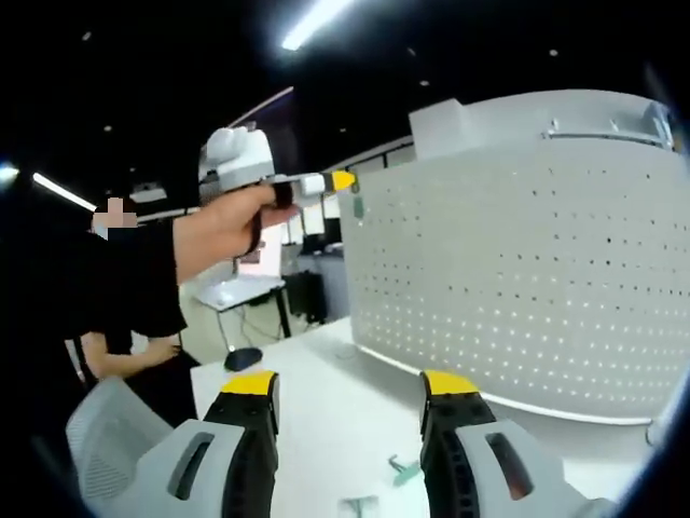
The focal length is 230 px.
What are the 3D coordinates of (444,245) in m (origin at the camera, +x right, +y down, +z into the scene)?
(0.137, -0.030, 0.305)

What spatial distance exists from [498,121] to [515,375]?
2.86 metres

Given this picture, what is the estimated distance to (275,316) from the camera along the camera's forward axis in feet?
10.00

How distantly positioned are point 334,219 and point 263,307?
1.79m

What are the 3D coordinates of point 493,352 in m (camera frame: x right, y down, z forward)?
(0.208, 0.123, 0.263)

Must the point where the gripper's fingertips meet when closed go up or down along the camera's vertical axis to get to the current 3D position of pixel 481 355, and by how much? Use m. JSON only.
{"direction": "down", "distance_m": 0.077}

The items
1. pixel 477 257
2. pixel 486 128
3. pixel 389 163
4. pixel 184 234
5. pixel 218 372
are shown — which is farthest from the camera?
pixel 389 163

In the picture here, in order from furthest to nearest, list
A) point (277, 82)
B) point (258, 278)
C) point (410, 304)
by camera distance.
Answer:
point (277, 82), point (258, 278), point (410, 304)

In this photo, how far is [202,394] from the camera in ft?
1.09

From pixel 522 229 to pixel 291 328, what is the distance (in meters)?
2.60

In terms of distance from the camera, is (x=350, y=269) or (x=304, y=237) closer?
(x=350, y=269)

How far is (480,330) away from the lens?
0.28m

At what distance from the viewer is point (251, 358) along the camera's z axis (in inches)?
18.16

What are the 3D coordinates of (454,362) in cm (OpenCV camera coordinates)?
(17.1, 15.4, 31.8)

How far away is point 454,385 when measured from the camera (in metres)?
0.08

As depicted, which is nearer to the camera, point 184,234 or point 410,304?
point 184,234

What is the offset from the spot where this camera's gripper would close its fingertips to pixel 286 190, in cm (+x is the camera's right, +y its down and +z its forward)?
(-8.2, -14.2, 11.6)

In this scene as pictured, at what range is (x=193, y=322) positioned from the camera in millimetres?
2857

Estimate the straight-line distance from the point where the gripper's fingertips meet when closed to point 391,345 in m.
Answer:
0.32

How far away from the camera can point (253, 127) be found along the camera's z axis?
63.6cm

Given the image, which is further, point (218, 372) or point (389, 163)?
point (389, 163)

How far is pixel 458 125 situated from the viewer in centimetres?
208.2

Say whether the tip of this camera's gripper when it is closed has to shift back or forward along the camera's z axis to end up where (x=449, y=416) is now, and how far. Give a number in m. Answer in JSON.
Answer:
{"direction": "back", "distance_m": 0.067}

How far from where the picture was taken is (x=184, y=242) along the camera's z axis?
195 millimetres

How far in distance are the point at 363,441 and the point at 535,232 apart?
0.34 meters

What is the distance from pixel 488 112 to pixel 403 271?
2.85 meters

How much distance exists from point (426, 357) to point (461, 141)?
2654 millimetres
